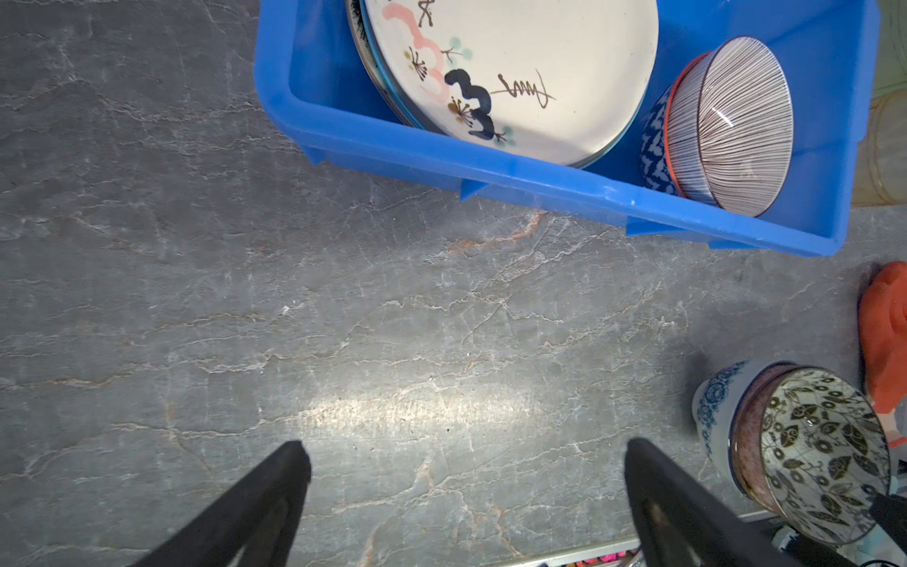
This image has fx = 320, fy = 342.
Q: sideways offset the blue plastic bin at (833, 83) vs gripper
A: Right by 26.7 cm.
Q: Need the vertical delta between the gripper's pointing axis and the blue plastic bin in tool coordinates.
A: Up by 10.2 cm.
Q: What's the camera depth reading for the blue plastic bin?
A: 22.5 cm.
